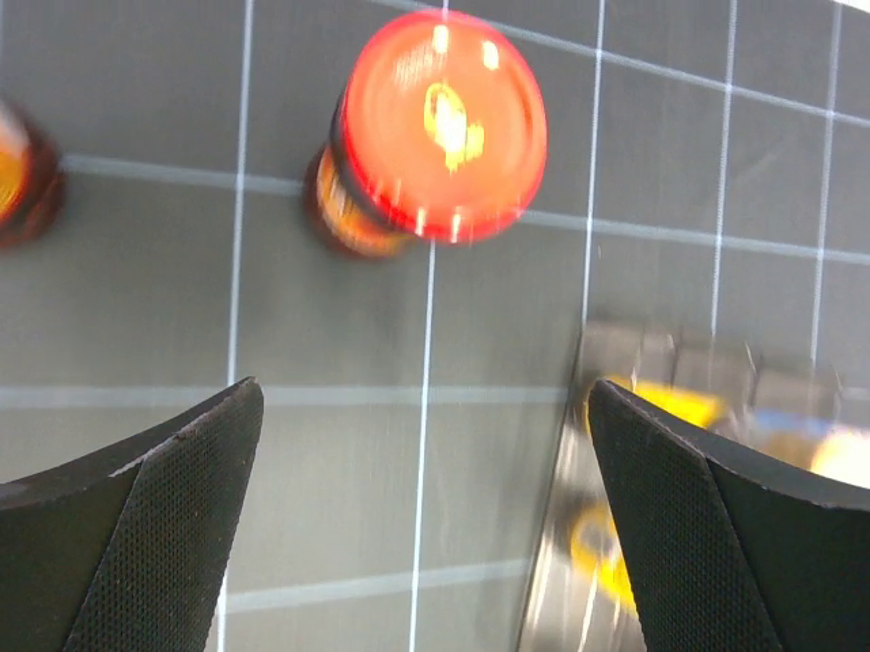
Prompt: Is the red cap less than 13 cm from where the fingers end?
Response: Yes

